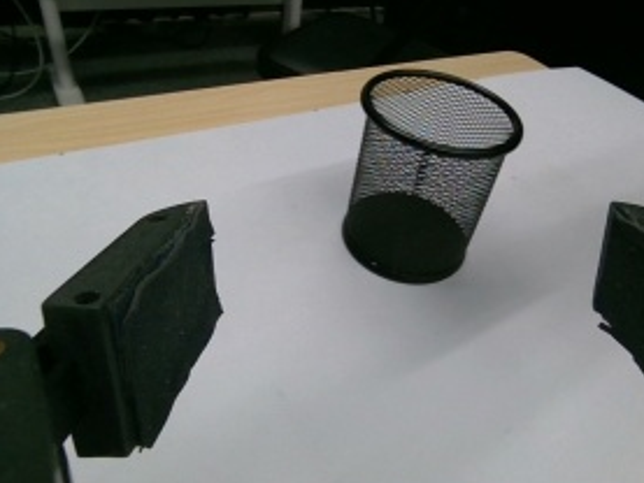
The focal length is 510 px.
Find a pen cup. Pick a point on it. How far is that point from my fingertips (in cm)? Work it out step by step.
Where the fingertips would meet: at (416, 263), depth ≈ 11.4 cm
Pen cup: at (440, 126), depth ≈ 31.5 cm
Forward = object depth - fingertip depth = 31.5 - 11.4 = 20.1 cm
Right of the fingertips ≈ 3.2 cm
Down from the fingertips ≈ -7.2 cm
Distance = √(forward² + right² + down²) = √(20.1² + 3.2² + (-7.2)²) = 21.6 cm
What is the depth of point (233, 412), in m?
0.228
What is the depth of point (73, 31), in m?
1.716
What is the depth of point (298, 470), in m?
0.215
